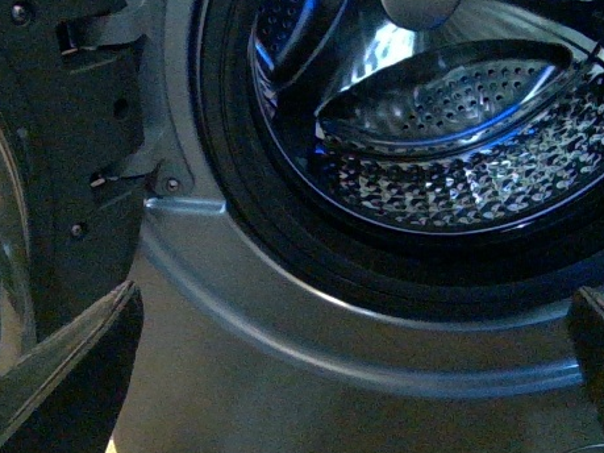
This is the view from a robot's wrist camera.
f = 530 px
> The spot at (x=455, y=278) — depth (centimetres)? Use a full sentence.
The depth of the spot at (x=455, y=278) is 43.1 cm.
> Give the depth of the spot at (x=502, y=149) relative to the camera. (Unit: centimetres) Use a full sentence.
The spot at (x=502, y=149) has a depth from the camera of 67.2 cm.
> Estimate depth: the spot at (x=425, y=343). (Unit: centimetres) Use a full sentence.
The depth of the spot at (x=425, y=343) is 43.9 cm.
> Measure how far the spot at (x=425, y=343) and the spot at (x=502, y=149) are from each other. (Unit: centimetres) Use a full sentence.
The actual distance between the spot at (x=425, y=343) and the spot at (x=502, y=149) is close to 34.2 cm.
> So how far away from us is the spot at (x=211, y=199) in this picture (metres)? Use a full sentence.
Relative to the camera, the spot at (x=211, y=199) sits at a depth of 0.378 m.
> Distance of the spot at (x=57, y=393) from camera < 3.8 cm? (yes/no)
No.
